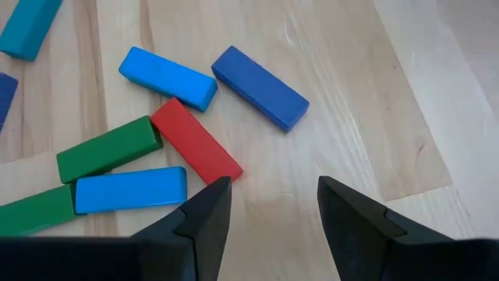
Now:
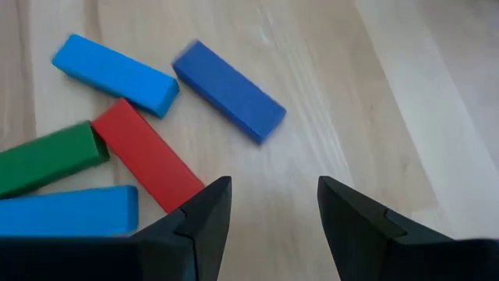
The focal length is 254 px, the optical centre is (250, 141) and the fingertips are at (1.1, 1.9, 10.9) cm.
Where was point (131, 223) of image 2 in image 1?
[182, 195]
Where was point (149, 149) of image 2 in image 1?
[195, 137]
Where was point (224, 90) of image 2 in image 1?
[255, 86]
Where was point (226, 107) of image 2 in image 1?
[257, 101]
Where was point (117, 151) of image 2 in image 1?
[170, 139]
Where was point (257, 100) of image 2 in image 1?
[283, 94]
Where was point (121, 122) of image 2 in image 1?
[172, 116]
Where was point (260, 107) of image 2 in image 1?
[286, 100]
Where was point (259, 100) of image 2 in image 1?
[285, 94]
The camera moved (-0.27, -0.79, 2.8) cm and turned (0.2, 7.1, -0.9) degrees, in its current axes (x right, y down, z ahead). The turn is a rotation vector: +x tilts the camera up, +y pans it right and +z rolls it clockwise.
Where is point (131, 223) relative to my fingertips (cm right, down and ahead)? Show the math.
Same point in image 1: (182, 195)
Lens distortion: small
Without the rotation = (182, 195) rotated by (-0.2, -7.1, 0.9) degrees = (146, 197)
Parallax in y = 197 - 223 = -26 px
Pixels from centre = 197 - 141 = 56 px
Depth = (focal length × move down - pixels from centre × move ahead) / parallax = (254 × (-0.79) - 56 × 2.8) / (-26) = (-200.66 - 156.8) / (-26) = -357.46 / (-26) = 13.7 cm
Right of the camera = (x - centre x) × depth / focal length = (131 - 250) × 13.7 / 254 = -6.4 cm
Down from the camera = (y - centre y) × depth / focal length = (223 - 141) × 13.7 / 254 = 4.4 cm
Offset = (right, down, depth) - fingertips = (-6.4, 4.4, 13.7) - (1.1, 1.9, 10.9) = (-7.5, 2.5, 2.8) cm
Between the fingers? no
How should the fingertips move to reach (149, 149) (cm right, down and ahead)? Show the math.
Same point in image 1: (195, 137)
Lens distortion: small
Without the rotation = (195, 137) rotated by (-0.2, -7.1, 0.9) degrees = (161, 137)
Parallax in x = 161 - 149 = 12 px
Pixels from centre = 161 - 250 = -89 px
Depth = (focal length × move right - pixels from centre × move ahead) / parallax = (254 × (-0.27) - (-89) × 2.8) / 12 = (-68.58 - (-249.2)) / 12 = 180.62 / 12 = 15.1 cm
Right of the camera = (x - centre x) × depth / focal length = (149 - 250) × 15.1 / 254 = -6.0 cm
Down from the camera = (y - centre y) × depth / focal length = (149 - 141) × 15.1 / 254 = 0.5 cm
Offset = (right, down, depth) - fingertips = (-6.0, 0.5, 15.1) - (1.1, 1.9, 10.9) = (-7.1, -1.4, 4.2) cm
Between the fingers? no
